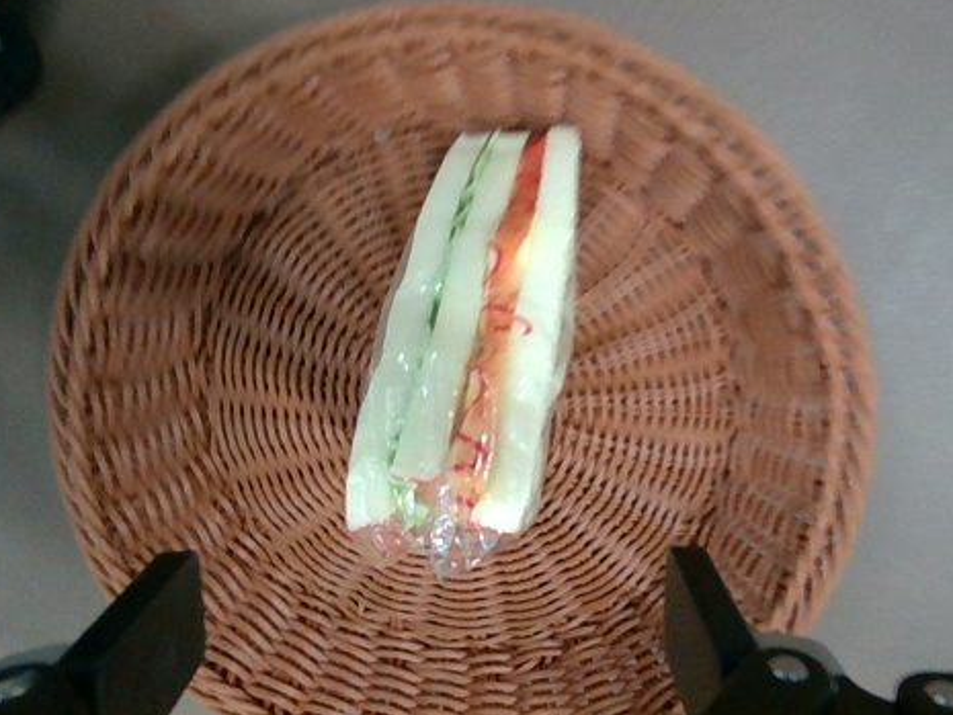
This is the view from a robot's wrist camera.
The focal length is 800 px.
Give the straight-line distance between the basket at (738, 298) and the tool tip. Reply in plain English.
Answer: It measures 16.9 centimetres.
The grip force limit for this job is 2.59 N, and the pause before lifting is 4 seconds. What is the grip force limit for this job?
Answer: 2.59 N
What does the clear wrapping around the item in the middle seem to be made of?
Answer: Thin clear plastic
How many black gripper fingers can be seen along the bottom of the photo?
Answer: There are two black gripper fingers.
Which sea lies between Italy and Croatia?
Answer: The Adriatic Sea lies between Italy and Croatia.
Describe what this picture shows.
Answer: A wrapped sandwich with green and red fillings lies in a round brown woven basket on a grey surface, with black gripper fingers at the bottom corners.
